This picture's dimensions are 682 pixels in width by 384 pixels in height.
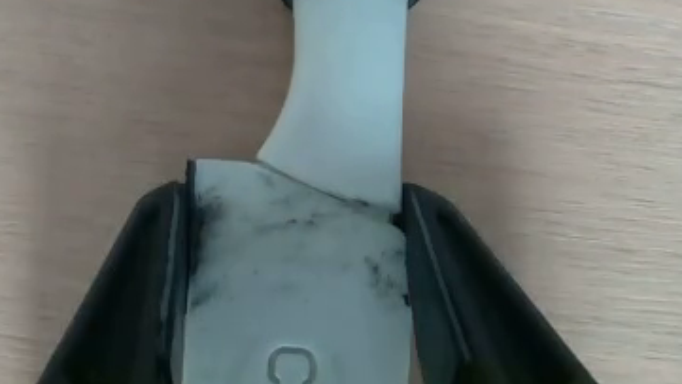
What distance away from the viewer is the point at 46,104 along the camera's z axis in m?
0.143

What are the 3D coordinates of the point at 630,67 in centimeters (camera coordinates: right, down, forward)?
(7.2, -3.1, 16.9)

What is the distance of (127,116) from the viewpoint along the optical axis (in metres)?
0.146

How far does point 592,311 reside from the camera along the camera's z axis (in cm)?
15.6

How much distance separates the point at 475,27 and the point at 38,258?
12.3cm

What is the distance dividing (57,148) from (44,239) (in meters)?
0.022

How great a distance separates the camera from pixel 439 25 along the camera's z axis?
0.162 metres

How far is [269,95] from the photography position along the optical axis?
152mm

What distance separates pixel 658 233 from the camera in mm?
162

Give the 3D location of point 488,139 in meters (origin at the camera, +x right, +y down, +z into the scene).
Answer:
(0.035, -0.013, 0.159)

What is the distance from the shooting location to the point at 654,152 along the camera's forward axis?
166 mm

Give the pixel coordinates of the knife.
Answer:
(299,316)

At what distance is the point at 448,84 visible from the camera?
0.524 feet

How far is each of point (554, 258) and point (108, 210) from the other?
0.355ft

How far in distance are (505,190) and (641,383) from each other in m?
0.056
